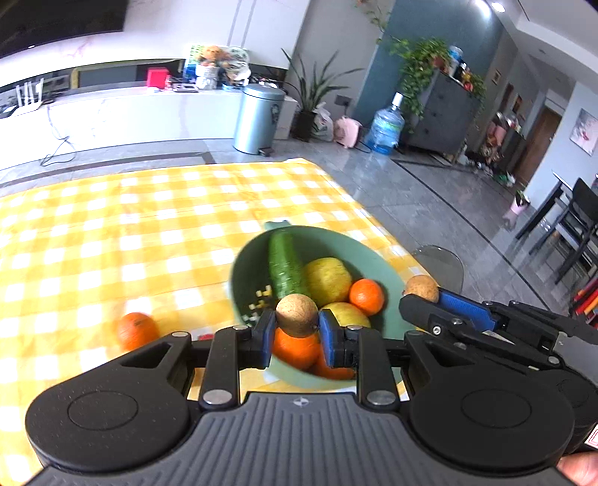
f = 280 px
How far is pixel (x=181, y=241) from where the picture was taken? 375 mm from the camera.
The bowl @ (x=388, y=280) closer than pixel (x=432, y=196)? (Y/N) Y
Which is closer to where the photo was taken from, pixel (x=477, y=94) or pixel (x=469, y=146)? Pixel (x=477, y=94) is closer.
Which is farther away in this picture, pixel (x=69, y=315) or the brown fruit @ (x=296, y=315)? Pixel (x=69, y=315) is farther.
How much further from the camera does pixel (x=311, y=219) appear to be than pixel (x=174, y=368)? Roughly 427 mm.
